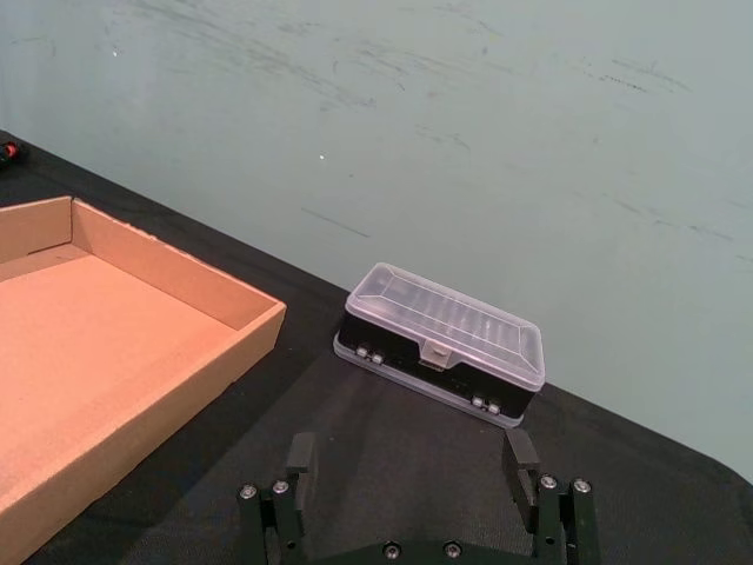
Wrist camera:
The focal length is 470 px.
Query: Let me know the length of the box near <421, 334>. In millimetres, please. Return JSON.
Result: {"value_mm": 151}
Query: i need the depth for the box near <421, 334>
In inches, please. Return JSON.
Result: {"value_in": 13.0}
